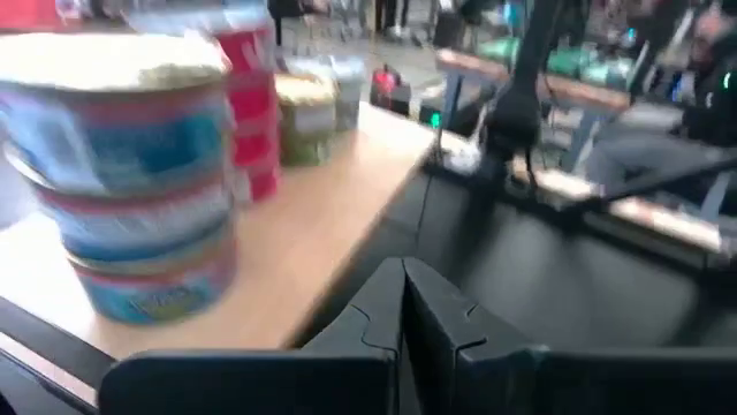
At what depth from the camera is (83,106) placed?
144 millimetres

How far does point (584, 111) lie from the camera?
1463 mm

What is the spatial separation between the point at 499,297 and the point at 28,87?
0.439 meters

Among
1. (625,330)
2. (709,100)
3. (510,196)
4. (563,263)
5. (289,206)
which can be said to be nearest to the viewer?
(289,206)

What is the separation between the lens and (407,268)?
96mm

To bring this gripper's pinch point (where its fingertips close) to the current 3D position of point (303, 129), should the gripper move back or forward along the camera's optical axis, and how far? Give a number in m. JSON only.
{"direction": "forward", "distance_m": 0.237}

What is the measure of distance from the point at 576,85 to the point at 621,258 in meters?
1.234

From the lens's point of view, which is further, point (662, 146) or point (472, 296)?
point (662, 146)

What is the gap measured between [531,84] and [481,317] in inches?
22.80

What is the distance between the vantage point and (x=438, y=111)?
7.869 ft

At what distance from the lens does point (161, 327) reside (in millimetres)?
214

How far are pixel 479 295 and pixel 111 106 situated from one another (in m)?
0.401

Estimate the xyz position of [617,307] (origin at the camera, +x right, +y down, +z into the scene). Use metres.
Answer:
(0.303, 0.118, 0.452)

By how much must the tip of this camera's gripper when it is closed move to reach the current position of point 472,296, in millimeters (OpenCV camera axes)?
(110, 82, 328)

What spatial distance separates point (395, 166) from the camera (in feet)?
1.294

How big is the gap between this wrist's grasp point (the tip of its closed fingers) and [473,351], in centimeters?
5.2

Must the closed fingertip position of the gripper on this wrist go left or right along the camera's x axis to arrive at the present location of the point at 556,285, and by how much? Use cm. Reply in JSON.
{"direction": "right", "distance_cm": 22.7}

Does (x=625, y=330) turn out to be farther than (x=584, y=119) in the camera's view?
No

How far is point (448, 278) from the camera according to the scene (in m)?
0.460

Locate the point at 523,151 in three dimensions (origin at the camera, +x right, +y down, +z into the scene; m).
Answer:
(0.248, -0.096, 0.603)

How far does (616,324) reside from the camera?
0.428m

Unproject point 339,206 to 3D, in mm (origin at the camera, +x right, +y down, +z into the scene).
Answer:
(-27, -3, 323)

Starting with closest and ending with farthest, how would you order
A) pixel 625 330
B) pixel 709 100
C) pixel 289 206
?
pixel 289 206 < pixel 625 330 < pixel 709 100

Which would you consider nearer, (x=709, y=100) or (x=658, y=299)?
(x=658, y=299)

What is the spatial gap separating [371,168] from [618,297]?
35.8 cm

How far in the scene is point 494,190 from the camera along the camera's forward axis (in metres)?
0.648

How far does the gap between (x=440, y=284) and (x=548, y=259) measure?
489 millimetres
